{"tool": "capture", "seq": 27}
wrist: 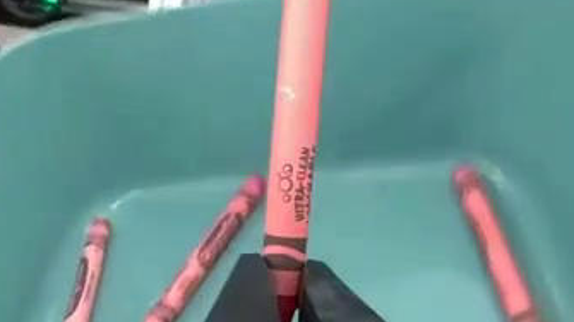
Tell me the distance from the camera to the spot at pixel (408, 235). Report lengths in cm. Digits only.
20.4
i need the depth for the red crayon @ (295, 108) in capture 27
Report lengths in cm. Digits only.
10.1
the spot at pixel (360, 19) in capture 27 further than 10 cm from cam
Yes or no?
yes
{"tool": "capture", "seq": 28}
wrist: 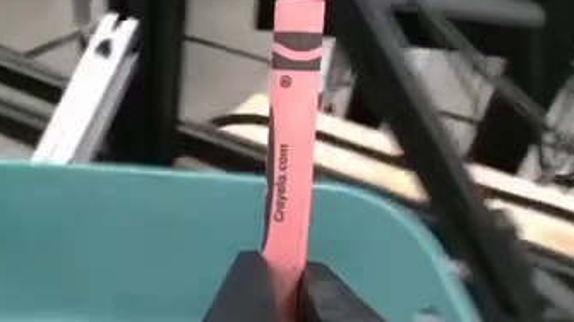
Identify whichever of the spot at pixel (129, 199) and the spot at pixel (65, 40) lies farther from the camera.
spot at pixel (65, 40)
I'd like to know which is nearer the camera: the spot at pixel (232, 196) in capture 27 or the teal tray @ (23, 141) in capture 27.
teal tray @ (23, 141) in capture 27
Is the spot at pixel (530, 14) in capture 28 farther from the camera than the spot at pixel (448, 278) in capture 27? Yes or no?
yes
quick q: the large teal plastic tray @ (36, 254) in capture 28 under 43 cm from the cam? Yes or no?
yes
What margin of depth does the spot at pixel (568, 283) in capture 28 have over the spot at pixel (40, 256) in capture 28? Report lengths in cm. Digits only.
8.7
